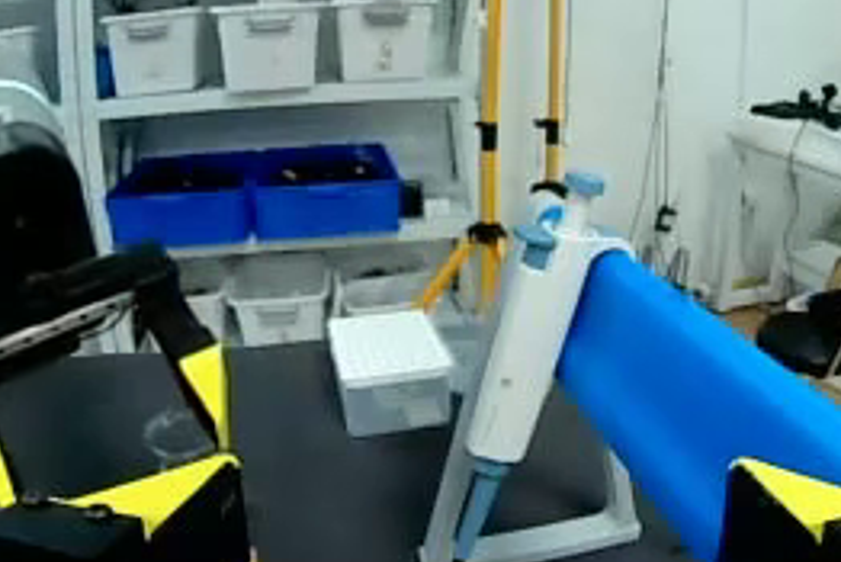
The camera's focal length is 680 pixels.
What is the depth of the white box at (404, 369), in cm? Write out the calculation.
Actual size: about 10.6 cm
Edge pixels: (338, 380), (452, 362)
Size in the image = sqrt((452 - 338)^2 + (380 - 362)^2) = 115 px
Depth = focal length * actual size / size in the image = 680 * 10.6 / 115 = 62.7 cm
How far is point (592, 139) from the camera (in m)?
2.599
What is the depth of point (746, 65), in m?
2.699
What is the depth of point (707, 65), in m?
2.654
